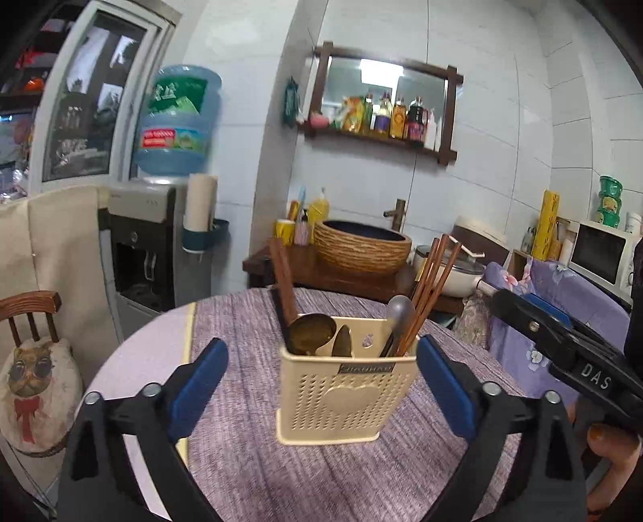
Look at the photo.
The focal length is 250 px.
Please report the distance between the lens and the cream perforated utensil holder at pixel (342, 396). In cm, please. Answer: Depth: 21.3 centimetres.
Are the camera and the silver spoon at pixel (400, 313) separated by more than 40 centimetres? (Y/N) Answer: N
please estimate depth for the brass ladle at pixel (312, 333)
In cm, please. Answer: Close to 22.4 centimetres.
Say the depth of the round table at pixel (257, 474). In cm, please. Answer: Close to 19.4 centimetres.
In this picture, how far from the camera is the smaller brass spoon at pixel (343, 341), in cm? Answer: Its depth is about 25.0 centimetres.
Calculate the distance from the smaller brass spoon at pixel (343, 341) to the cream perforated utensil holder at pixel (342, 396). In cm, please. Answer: It's about 5.8 centimetres.
